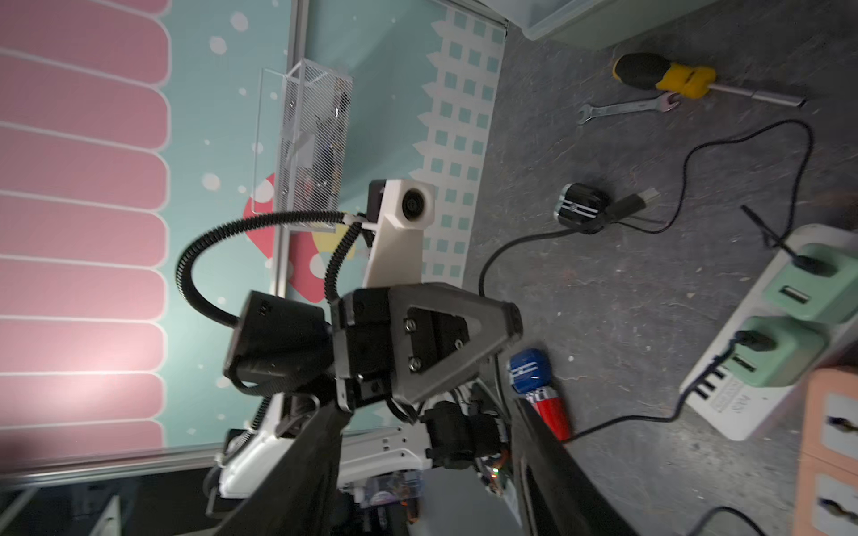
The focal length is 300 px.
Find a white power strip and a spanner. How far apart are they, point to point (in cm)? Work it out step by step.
White power strip: at (740, 408), depth ≈ 23.3 cm
Spanner: at (666, 101), depth ≈ 32.9 cm
Gap across the image ≈ 27.1 cm
Depth gap = 32.9 - 23.3 = 9.6 cm
Total distance = √(gap across the image² + depth gap²) = √(27.1² + 9.6²) = 28.8 cm
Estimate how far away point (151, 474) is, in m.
0.701
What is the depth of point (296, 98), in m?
0.482
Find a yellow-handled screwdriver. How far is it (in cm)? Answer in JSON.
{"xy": [641, 69], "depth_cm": 33.3}
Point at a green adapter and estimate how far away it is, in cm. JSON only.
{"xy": [773, 367], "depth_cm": 18.8}
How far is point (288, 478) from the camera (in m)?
0.070
